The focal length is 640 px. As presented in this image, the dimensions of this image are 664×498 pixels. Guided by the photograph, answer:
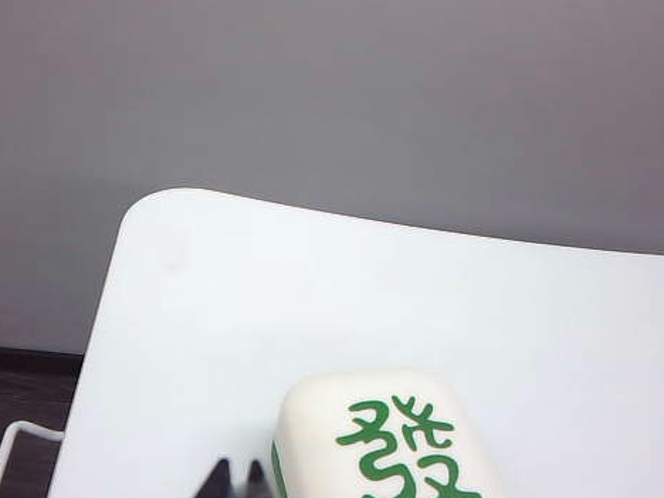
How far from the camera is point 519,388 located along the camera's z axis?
0.40 m

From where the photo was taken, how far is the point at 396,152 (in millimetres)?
890

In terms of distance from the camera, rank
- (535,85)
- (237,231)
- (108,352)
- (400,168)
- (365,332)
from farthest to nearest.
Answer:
1. (400,168)
2. (535,85)
3. (237,231)
4. (365,332)
5. (108,352)

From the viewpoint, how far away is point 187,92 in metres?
0.82

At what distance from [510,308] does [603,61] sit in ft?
1.60

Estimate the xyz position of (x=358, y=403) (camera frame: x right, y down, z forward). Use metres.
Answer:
(0.012, 0.070, 0.294)

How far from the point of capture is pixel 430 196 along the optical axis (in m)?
0.95

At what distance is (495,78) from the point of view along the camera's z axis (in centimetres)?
81.4

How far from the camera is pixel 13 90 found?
808 millimetres

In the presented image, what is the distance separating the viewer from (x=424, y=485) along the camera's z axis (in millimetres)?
267

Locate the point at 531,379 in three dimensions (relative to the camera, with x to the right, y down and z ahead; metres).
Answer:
(0.122, 0.080, 0.409)

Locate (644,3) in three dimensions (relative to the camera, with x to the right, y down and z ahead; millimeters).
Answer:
(358, -282, 753)

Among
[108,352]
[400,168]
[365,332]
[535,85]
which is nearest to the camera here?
[108,352]

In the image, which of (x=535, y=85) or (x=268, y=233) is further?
(x=535, y=85)

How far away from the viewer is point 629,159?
90.9 cm

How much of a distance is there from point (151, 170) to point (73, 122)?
0.400 feet

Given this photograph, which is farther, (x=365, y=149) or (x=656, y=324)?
(x=365, y=149)

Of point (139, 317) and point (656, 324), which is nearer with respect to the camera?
point (139, 317)

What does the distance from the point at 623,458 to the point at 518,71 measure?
0.55m

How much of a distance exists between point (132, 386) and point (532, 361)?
0.809 feet

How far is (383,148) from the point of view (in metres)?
0.89

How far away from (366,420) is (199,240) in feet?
0.70

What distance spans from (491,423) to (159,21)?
1.973 ft
